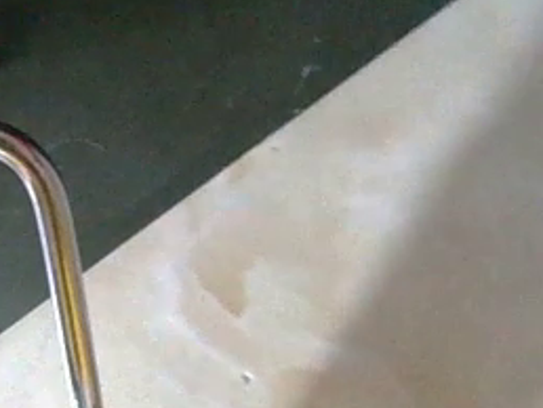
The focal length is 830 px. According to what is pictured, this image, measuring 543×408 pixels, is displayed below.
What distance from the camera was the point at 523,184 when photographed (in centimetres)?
10.5

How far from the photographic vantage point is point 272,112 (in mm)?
124

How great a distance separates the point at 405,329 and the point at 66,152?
0.05 meters

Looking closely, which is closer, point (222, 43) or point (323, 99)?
point (222, 43)

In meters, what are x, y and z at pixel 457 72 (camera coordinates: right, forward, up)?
(0.024, 0.112, 0.017)

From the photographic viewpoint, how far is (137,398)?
0.14m

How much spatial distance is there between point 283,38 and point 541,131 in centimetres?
3.3

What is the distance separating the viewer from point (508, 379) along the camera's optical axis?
103 mm

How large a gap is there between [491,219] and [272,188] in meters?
0.04

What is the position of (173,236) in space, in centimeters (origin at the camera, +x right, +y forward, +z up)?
(-1.7, 14.0, -0.6)

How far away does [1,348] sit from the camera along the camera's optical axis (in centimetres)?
16.6

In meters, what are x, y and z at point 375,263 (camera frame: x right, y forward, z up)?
(0.014, 0.116, -0.008)

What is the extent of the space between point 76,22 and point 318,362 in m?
0.06

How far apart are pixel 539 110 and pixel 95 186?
6.3 cm

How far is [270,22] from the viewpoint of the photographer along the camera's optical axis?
0.339 feet

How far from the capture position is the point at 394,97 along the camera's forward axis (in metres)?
0.12

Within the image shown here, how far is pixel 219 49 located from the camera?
0.10 meters

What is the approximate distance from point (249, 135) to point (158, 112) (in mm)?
19

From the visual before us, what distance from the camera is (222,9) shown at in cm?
9.7
